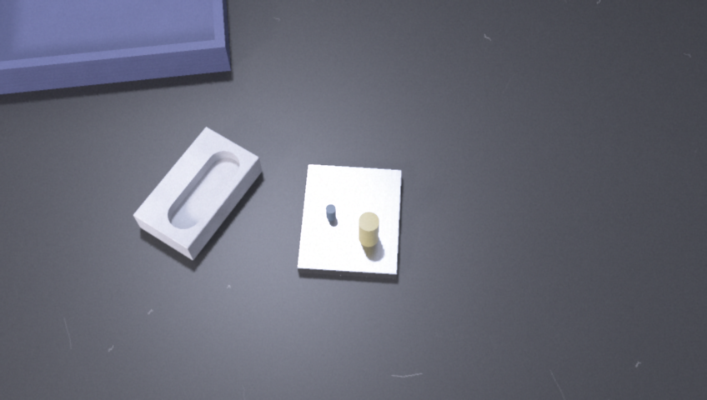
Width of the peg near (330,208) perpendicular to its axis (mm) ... 7 millimetres
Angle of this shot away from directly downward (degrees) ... 26°
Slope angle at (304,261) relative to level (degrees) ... 0°
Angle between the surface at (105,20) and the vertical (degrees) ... 90°
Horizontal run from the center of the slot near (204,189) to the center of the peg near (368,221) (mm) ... 109 millimetres
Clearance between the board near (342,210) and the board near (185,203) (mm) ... 31 millimetres
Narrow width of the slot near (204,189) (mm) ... 22 millimetres
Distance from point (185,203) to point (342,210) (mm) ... 101 millimetres
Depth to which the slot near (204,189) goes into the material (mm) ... 9 millimetres
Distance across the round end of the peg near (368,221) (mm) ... 13 millimetres
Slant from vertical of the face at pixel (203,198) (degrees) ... 90°
